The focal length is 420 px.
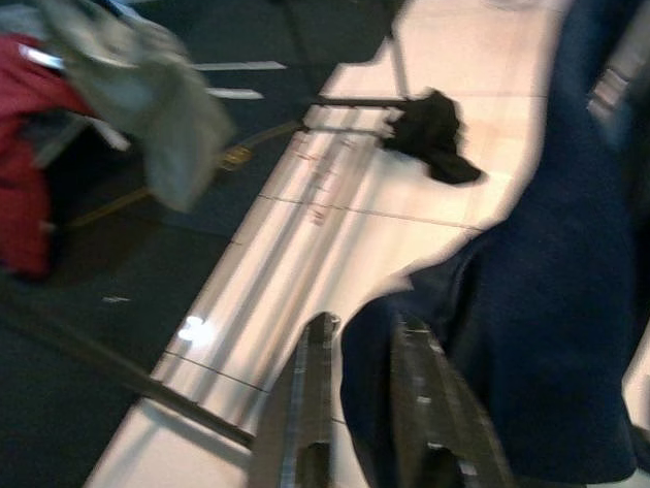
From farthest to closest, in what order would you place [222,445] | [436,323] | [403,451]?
1. [222,445]
2. [436,323]
3. [403,451]

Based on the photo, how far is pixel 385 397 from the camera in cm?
10.1

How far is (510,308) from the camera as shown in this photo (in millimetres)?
93

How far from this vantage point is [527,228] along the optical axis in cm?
9.5

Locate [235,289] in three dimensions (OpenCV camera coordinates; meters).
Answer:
(-0.246, 0.126, 1.161)

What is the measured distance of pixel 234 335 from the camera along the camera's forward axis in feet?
3.528

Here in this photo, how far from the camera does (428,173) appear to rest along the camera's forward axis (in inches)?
48.33

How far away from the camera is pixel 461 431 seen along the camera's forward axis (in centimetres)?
7.0

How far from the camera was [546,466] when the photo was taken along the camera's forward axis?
10.4 centimetres

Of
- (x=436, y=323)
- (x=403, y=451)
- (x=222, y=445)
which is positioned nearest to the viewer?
(x=403, y=451)

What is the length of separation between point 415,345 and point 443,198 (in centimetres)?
112.0

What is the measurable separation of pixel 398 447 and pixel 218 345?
41.45 inches

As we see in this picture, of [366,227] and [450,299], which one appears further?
[366,227]

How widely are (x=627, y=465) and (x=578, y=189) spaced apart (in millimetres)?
79

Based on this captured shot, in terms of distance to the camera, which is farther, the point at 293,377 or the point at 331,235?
the point at 331,235

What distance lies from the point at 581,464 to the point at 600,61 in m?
0.101

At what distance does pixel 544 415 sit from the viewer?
9.8 centimetres

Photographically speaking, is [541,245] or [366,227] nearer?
[541,245]

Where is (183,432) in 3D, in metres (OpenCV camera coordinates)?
(-0.327, 0.436, 0.966)

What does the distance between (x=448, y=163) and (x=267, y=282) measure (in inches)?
24.02

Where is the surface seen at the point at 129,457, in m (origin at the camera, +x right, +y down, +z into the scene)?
(-0.450, 0.492, 0.962)

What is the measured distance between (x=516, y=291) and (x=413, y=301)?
28mm

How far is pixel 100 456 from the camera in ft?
3.210
